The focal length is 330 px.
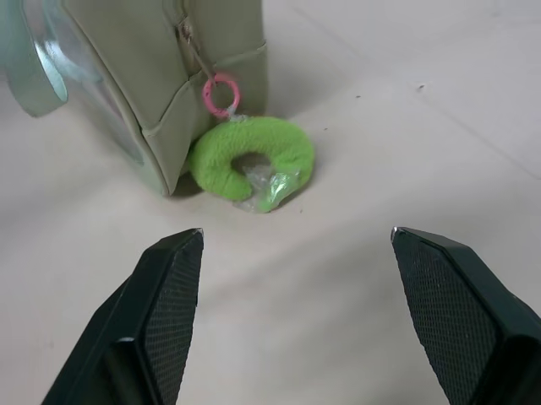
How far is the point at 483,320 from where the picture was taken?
0.062 metres

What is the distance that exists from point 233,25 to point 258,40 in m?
0.020

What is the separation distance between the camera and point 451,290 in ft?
0.235

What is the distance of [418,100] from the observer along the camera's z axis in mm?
253

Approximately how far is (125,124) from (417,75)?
22.4 centimetres

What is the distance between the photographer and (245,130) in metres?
0.194

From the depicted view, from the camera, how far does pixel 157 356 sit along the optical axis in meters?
0.064

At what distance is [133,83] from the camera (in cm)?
15.0

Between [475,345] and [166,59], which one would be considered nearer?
[475,345]

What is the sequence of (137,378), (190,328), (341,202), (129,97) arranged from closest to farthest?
(137,378), (190,328), (129,97), (341,202)

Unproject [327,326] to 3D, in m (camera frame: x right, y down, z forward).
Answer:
(0.030, 0.061, 0.161)

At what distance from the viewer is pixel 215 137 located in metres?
0.195

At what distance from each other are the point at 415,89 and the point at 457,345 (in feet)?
0.776

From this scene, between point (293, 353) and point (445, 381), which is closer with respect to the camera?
point (445, 381)

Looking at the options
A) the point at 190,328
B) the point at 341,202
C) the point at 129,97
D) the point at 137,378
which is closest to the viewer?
the point at 137,378

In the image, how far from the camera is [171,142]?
0.183 meters

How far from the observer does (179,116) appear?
0.181 meters

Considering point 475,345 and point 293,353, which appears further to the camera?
point 293,353

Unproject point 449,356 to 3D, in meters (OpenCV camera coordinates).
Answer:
(0.041, 0.034, 0.072)

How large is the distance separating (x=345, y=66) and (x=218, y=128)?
5.45 inches

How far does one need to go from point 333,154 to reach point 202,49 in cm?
11.0

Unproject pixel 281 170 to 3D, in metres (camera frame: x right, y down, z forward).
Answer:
(0.010, -0.020, 0.211)
